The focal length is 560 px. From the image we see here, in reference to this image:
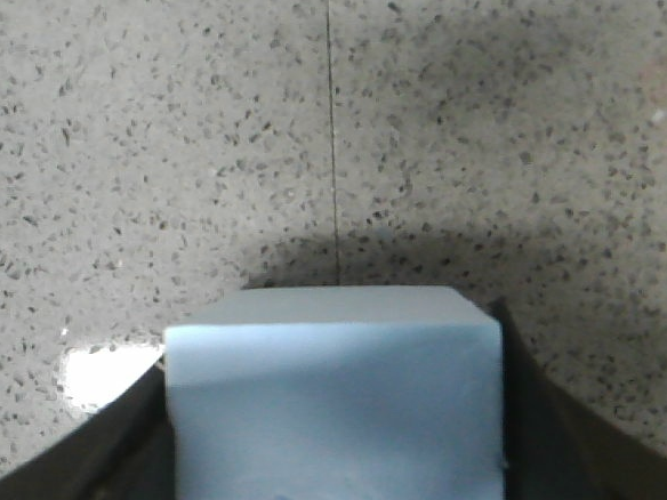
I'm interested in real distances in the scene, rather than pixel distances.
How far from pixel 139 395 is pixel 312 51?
0.344 ft

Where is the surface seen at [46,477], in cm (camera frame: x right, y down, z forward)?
(-3.6, 2.8, 7.1)

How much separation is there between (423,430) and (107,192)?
0.360 feet

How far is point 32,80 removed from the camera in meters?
0.158

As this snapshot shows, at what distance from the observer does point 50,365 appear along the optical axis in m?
0.159

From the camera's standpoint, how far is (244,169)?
15.7cm

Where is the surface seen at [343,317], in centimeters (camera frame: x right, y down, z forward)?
(0.2, 1.3, 10.4)

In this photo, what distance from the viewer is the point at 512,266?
15.6cm

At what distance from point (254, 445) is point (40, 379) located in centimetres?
9.1

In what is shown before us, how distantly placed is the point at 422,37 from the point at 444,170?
0.123ft

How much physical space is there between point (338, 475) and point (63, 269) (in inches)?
4.05

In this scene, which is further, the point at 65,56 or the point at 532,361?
the point at 65,56

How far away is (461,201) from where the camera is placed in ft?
0.512

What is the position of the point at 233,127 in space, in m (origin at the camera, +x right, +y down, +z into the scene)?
(-0.028, -0.035, 0.157)

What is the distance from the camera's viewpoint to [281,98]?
15.6 centimetres

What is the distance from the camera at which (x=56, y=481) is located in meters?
0.070

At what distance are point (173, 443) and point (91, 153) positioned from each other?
9.4 cm

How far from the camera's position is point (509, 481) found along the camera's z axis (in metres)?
0.098

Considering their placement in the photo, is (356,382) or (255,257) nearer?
(356,382)

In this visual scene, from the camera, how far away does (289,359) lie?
0.099 m

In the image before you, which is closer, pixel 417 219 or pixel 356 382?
pixel 356 382
